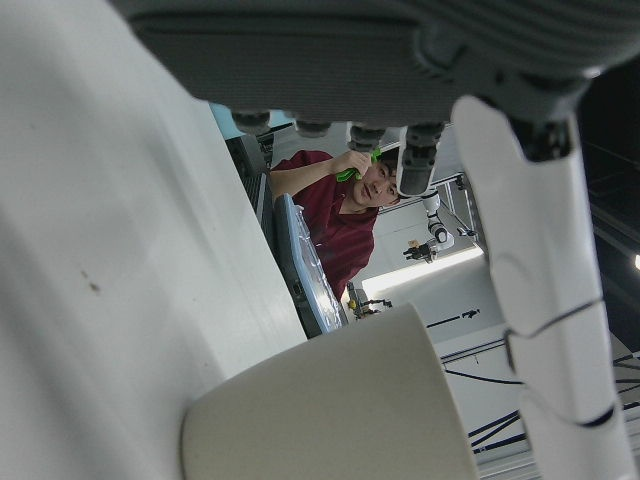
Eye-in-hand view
<question>Which is further off, the surface at (503, 180) or the surface at (331, 204)?</question>
<answer>The surface at (331, 204)</answer>
<question>The surface at (160, 83) and the surface at (31, 334): distance?</question>
<answer>22.4 cm</answer>
<question>Report the point-to-point distance between the surface at (602, 68) and the surface at (331, 204).</question>
<answer>151.4 cm</answer>
<question>Checking: how far is the surface at (70, 218) from my camera right now?</question>
<answer>16.1 cm</answer>
<question>How much distance lies between the surface at (503, 180) and the surface at (70, 218), point to point?</question>
<answer>14.4 cm</answer>
<question>What's the depth to the surface at (31, 334)?</question>
<answer>12.6 cm</answer>
